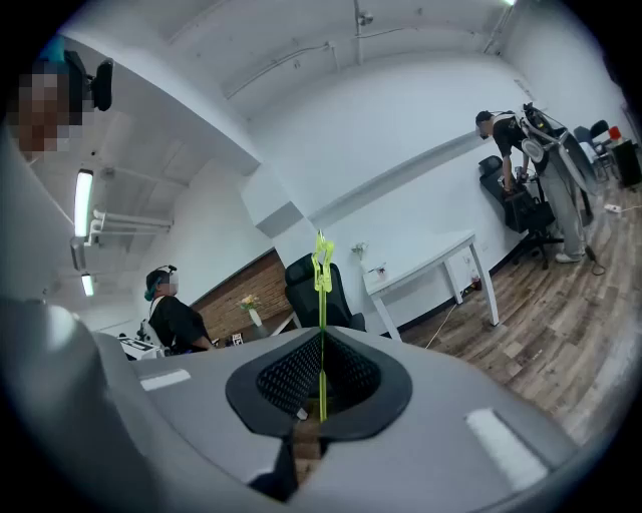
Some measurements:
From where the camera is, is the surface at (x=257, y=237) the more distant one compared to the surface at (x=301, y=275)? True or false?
True
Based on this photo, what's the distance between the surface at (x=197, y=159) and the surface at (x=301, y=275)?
7.4 feet
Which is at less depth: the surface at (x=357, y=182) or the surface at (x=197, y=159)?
The surface at (x=357, y=182)
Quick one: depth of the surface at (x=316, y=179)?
4.4 feet
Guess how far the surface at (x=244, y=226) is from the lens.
5.2 feet
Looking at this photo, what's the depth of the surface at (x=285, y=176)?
4.6 feet
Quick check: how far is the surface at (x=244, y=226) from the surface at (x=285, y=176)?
2.3 feet
